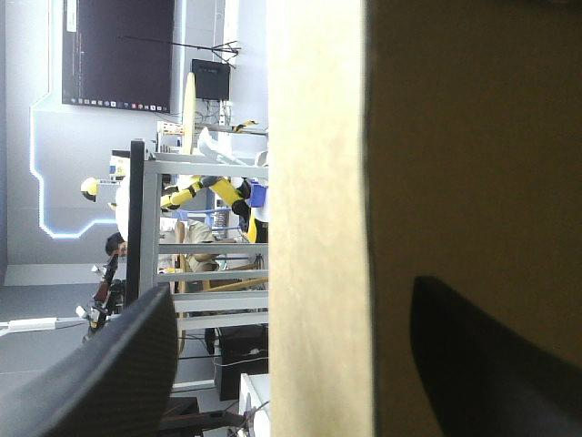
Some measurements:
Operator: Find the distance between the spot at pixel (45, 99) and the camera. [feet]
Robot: 15.3 ft
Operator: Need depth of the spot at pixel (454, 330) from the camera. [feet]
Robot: 0.3 ft
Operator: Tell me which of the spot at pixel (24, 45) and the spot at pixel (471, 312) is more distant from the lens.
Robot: the spot at pixel (24, 45)
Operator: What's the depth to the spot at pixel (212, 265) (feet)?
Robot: 13.1 ft
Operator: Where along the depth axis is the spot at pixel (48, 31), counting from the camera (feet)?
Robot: 15.0 ft
